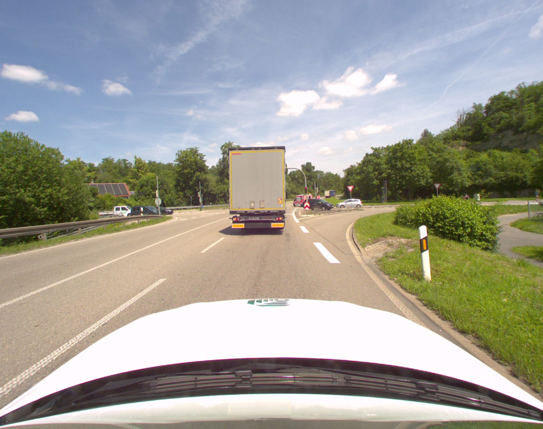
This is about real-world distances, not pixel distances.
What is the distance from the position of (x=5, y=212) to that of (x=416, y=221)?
23.9 meters

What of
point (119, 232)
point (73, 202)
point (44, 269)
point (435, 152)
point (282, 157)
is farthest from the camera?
point (435, 152)

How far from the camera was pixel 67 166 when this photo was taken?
62.7 feet

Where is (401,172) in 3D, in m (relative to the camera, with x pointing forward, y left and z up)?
(51.88, -26.14, 8.50)

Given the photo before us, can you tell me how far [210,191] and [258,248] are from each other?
5661 cm

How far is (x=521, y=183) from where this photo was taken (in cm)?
5686

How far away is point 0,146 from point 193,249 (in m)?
18.6

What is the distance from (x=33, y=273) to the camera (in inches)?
228

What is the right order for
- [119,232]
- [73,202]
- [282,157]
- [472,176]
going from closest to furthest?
[282,157], [119,232], [73,202], [472,176]

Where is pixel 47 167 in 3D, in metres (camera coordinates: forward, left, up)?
(18.14, 16.31, 3.39)

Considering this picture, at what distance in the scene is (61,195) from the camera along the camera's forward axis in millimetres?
18159

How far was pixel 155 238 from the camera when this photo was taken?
11074 millimetres

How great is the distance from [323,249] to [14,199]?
65.7ft

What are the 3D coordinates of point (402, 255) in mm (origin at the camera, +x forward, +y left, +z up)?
(5899, -2937, -892)

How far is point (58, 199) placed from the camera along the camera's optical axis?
18.4m

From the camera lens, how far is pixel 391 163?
58.6m

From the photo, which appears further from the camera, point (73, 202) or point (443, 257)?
point (73, 202)

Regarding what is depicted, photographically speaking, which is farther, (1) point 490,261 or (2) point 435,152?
(2) point 435,152

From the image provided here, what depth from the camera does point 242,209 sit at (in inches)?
455

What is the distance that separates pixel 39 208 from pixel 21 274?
16.7 m

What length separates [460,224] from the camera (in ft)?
30.1

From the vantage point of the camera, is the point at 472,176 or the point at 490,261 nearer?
the point at 490,261

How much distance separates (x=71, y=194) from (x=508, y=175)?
7923 centimetres
